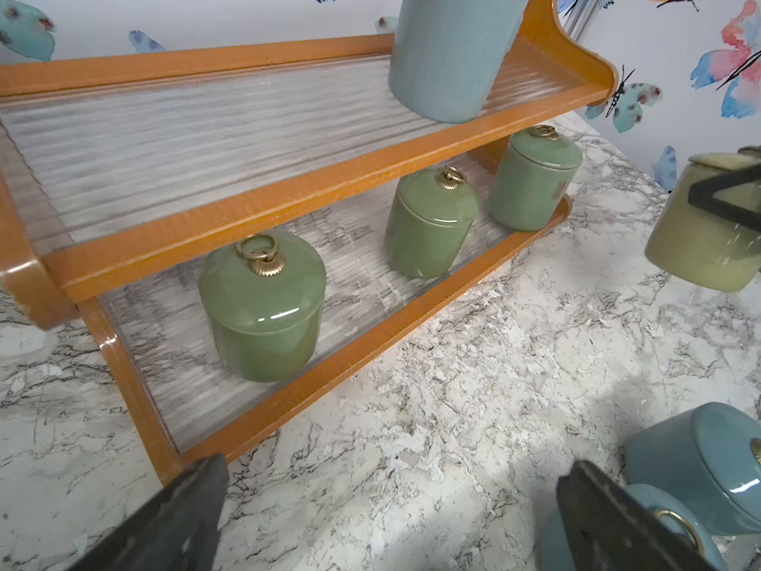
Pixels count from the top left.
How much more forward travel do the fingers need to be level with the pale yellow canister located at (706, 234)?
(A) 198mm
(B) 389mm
A
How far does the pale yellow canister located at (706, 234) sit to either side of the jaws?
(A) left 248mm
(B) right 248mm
B
